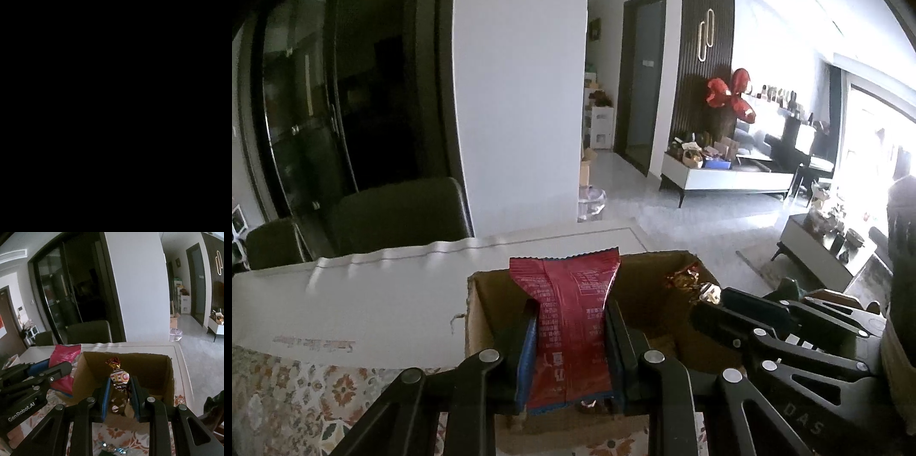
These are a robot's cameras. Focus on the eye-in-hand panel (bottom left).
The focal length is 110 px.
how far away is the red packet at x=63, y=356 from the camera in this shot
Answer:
140 mm.
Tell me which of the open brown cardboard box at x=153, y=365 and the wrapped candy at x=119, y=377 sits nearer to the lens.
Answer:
The wrapped candy.
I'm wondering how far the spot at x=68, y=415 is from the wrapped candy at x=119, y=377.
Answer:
70 mm.
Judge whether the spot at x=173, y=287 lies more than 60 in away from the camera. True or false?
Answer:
True.
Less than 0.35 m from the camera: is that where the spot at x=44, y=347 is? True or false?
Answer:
False.
